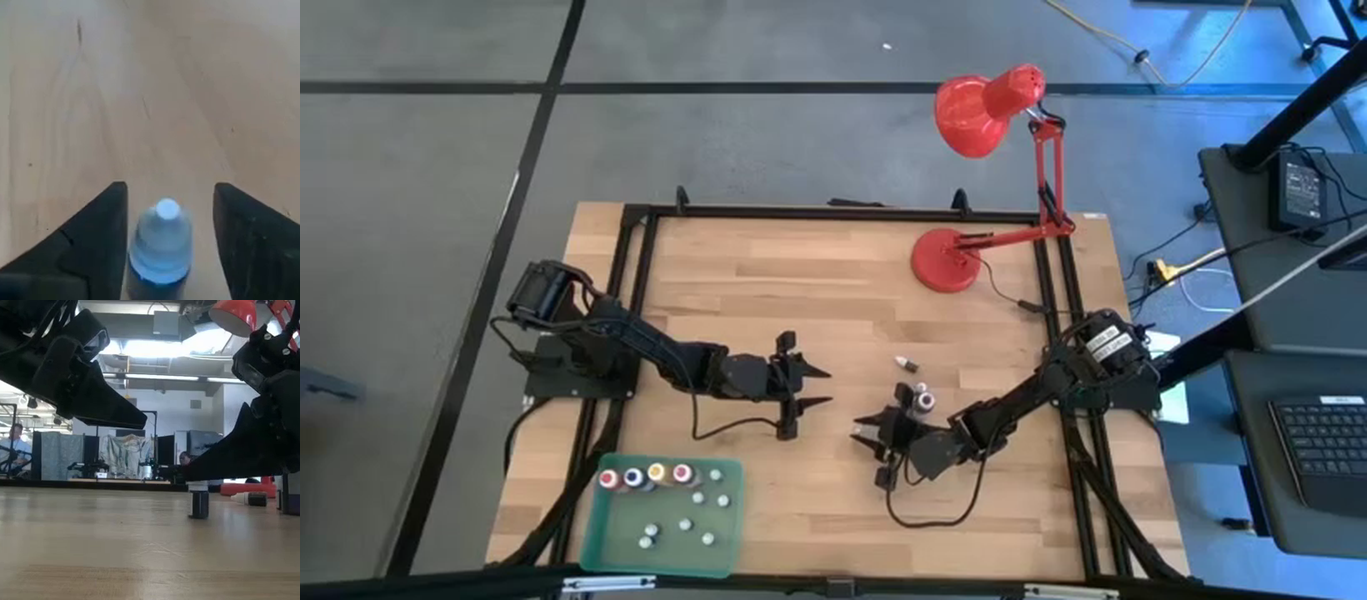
<question>Guess how far the small dark blue bottle at (157, 252) is from the lens. Reply in plain English.</question>
<answer>Maybe 0.098 m.</answer>
<question>Guess how far the surface at (143, 94) is from the lens. Reply in plain English.</question>
<answer>Maybe 0.197 m.</answer>
<question>Guess how far the surface at (94, 222) is from the lens. Reply in plain English.</question>
<answer>Maybe 0.078 m.</answer>
